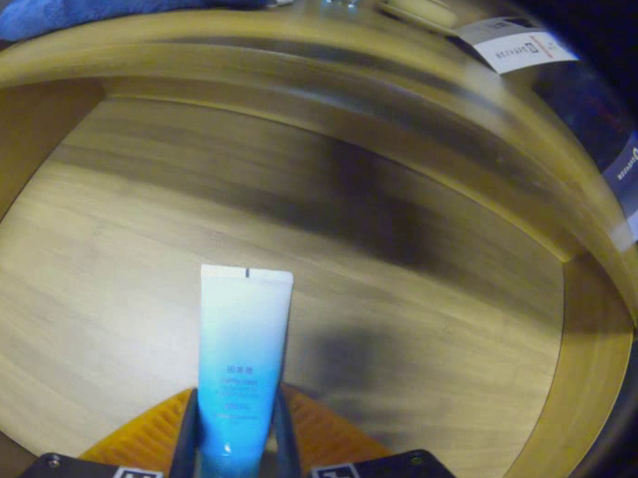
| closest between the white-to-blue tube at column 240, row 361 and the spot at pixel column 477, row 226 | the white-to-blue tube at column 240, row 361 |
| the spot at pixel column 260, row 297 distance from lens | 11.6 centimetres |
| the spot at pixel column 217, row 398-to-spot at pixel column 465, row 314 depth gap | 7.1 centimetres |
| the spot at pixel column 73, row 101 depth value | 16.2 centimetres |
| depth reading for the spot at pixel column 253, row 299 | 11.5 centimetres |
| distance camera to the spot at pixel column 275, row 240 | 16.9 centimetres |
